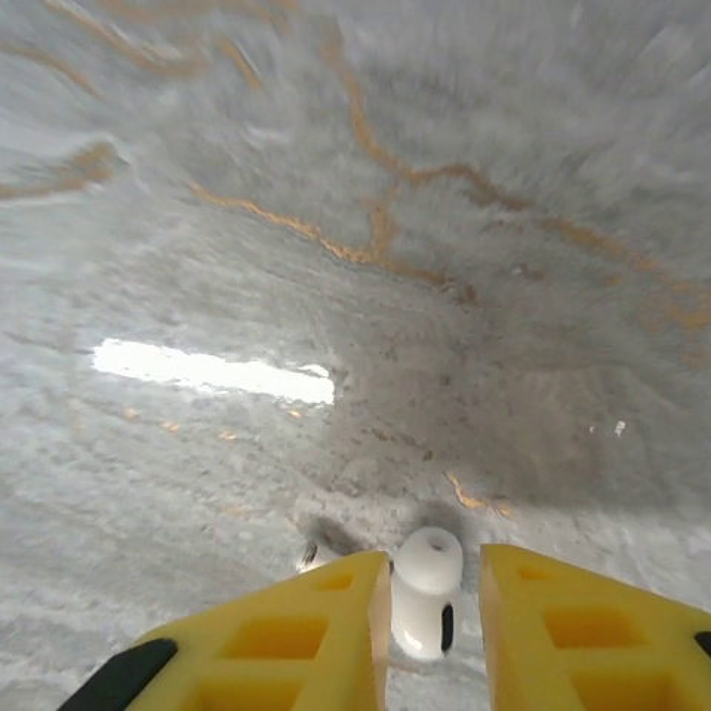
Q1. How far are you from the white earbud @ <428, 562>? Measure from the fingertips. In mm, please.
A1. approx 10 mm

